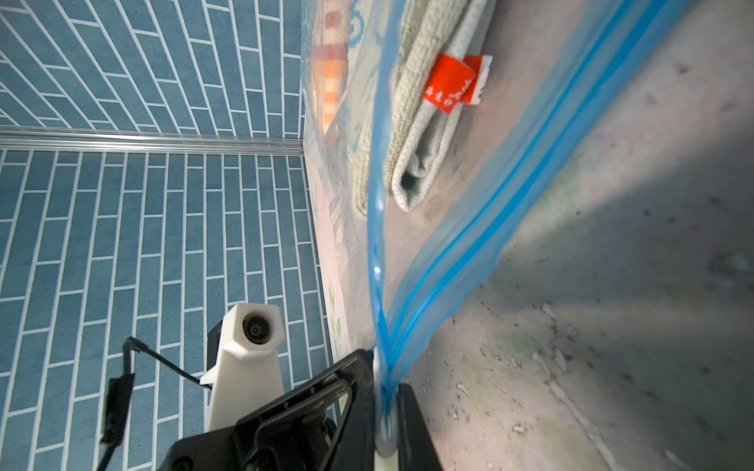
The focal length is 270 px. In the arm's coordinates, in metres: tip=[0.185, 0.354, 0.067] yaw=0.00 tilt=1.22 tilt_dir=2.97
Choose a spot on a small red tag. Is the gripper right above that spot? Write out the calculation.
Small red tag: pixel (451, 77)
Going straight down, the gripper lands at: (507, 357)
Error right in the picture ≈ -0.020 m
Error up in the picture ≈ 0.102 m
Picture right, in the arm's axes = (cos(yaw), sin(yaw)) = (cos(0.00), sin(0.00)) = (1.000, 0.000)
Picture up, in the arm's axes = (-sin(yaw), cos(yaw)) = (0.000, 1.000)
Move = error right × picture right + error up × picture up = -0.020 × (1.000, 0.000) + 0.102 × (0.000, 1.000) = (-0.020, 0.102) m
New position = tip + move = (0.185, 0.354) + (-0.020, 0.102) = (0.165, 0.456) m
Distance to move = √((-0.020)² + 0.102²) = 0.104 m
Lined up (within 0.02 m)? 0.104 ≥ 0.02, so no
